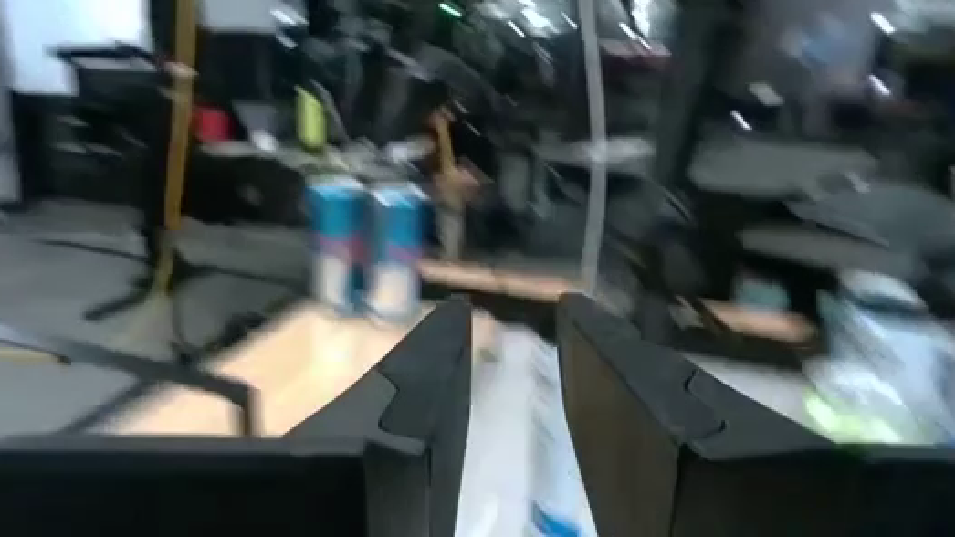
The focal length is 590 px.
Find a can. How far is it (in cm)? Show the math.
Location: (338, 190)
Opposite edges: (314, 244), (362, 244)
Apparent size = 362 - 314 = 48 px
True size ≈ 4.6 cm
Depth = focal length * true size / apparent size = 590 * 4.6 / 48 = 56.5 cm
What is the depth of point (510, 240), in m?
3.457
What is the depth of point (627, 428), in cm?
7.1
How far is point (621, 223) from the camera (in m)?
0.667
